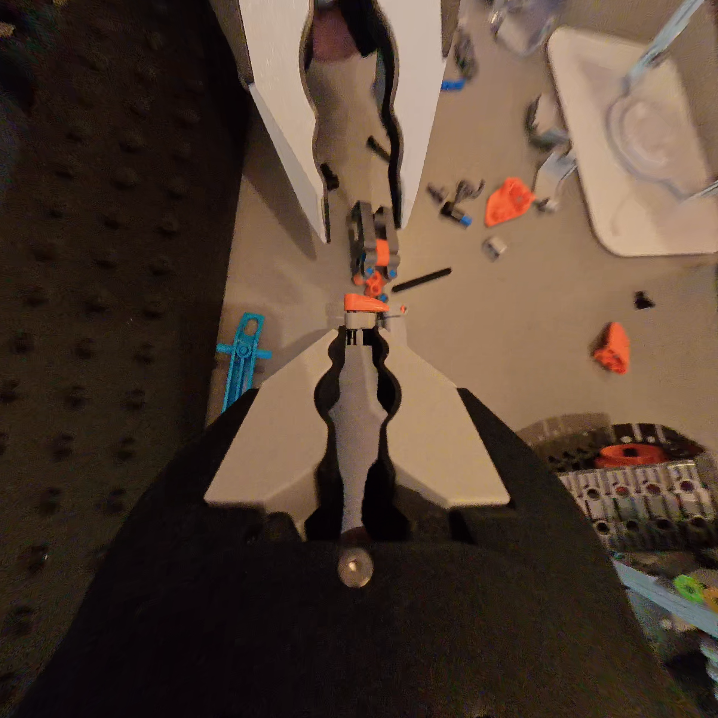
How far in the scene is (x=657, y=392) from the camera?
0.25 m

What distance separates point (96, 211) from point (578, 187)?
1.141 feet

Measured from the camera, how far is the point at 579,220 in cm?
25.5

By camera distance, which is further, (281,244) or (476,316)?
(476,316)

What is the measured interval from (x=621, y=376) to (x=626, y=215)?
14.5 centimetres

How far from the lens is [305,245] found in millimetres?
193

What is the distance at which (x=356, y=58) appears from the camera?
0.739 ft

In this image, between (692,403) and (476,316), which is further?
(692,403)

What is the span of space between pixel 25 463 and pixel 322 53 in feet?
0.78

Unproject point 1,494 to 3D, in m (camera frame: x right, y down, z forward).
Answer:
(-0.143, 0.055, 0.121)

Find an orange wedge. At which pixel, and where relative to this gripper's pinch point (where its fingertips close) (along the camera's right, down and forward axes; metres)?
[363, 305], offset (0.002, -0.011, -0.005)

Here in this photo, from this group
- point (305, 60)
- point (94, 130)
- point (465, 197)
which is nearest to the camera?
point (305, 60)

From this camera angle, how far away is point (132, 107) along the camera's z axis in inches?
6.27

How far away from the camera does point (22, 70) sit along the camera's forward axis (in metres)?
0.28

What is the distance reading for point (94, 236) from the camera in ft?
0.48

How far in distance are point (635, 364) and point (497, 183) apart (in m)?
0.18

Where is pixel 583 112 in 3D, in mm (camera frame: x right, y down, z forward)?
(203, -223, 273)

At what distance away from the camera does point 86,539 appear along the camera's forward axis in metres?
0.12
